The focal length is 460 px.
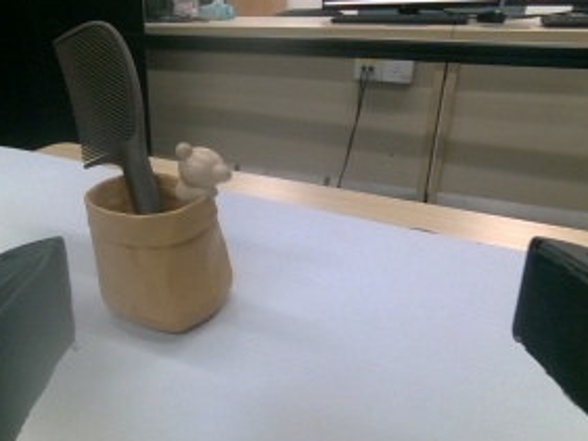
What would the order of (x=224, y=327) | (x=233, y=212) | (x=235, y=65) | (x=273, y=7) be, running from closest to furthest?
1. (x=224, y=327)
2. (x=233, y=212)
3. (x=235, y=65)
4. (x=273, y=7)

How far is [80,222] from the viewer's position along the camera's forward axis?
0.391 meters

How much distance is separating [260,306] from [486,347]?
0.134m

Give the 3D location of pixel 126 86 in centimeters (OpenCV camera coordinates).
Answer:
(-11.0, -8.8, 29.0)

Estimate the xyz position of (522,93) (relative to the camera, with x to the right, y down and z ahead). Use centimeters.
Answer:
(61.3, -34.6, 129.0)

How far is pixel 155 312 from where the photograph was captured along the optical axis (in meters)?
0.255

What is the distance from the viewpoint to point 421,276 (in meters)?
0.329

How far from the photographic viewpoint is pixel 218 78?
1607 mm

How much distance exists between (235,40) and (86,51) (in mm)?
945

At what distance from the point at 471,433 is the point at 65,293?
0.200 m

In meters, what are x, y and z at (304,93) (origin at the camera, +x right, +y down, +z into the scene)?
(0.031, -0.421, 1.510)

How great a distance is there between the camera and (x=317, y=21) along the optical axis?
1.629 metres

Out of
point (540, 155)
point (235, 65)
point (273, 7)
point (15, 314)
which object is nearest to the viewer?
point (15, 314)

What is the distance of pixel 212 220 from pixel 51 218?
0.219 metres

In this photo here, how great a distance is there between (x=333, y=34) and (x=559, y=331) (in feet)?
3.539

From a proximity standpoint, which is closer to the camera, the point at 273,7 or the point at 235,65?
the point at 235,65

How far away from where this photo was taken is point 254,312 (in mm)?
290

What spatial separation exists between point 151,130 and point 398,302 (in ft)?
5.606

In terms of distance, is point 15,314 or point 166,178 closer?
point 15,314

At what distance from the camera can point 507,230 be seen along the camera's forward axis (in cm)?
44.1

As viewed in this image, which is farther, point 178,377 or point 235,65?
point 235,65

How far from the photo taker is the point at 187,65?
163.2 centimetres

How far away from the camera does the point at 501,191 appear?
1.432 m
